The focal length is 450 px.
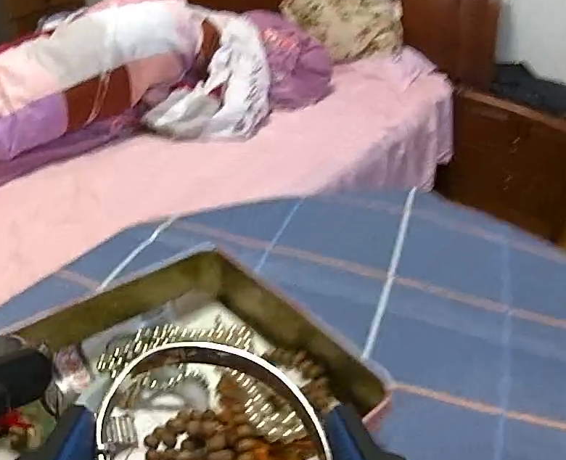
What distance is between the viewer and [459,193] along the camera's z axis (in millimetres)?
1596

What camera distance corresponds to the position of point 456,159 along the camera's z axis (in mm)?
1556

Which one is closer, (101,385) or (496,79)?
(101,385)

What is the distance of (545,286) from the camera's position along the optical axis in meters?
0.31

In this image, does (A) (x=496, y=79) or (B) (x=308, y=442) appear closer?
(B) (x=308, y=442)

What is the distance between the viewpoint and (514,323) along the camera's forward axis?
27.3cm

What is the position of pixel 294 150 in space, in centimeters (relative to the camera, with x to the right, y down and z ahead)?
(2.7, -16.1, 89.9)

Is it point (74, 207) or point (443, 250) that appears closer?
point (443, 250)

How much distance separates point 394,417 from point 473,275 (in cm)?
14.3

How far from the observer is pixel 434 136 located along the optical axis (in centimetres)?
133.7

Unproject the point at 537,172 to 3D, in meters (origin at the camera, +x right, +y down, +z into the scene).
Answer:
(0.906, -0.233, 1.389)

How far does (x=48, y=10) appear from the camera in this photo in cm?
243.8

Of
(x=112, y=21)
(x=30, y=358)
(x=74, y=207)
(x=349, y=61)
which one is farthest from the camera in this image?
(x=349, y=61)

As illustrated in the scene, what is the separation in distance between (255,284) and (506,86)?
160.7 centimetres

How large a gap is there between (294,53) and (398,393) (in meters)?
1.07

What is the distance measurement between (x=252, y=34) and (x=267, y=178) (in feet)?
1.77

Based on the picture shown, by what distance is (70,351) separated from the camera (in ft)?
0.74

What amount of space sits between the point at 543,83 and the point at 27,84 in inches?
66.84

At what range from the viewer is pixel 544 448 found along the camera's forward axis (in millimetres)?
195

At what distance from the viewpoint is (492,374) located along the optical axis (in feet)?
0.78

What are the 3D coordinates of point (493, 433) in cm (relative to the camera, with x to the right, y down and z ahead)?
(12.0, 10.3, 20.6)

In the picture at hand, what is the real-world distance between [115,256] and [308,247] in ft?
0.47

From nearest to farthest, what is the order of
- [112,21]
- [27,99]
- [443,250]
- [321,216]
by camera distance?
[443,250] < [321,216] < [27,99] < [112,21]
